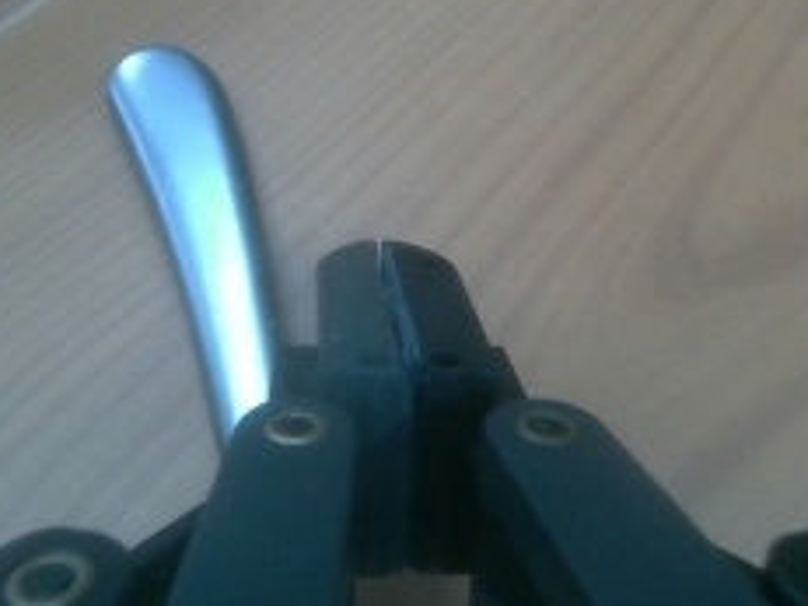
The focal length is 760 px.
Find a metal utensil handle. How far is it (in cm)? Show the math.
Location: (187, 183)
Opposite edges: (170, 251), (256, 224)
Size in pixels = √((256 − 170)² + (251 − 224)²) = 90 px
Real size ≈ 1.4 cm
Depth = focal length × real size ÷ size in pixels = 760 × 1.4 ÷ 90 = 11.8 cm
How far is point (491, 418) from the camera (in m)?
0.073
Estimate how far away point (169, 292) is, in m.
0.116
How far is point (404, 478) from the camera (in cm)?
7.7
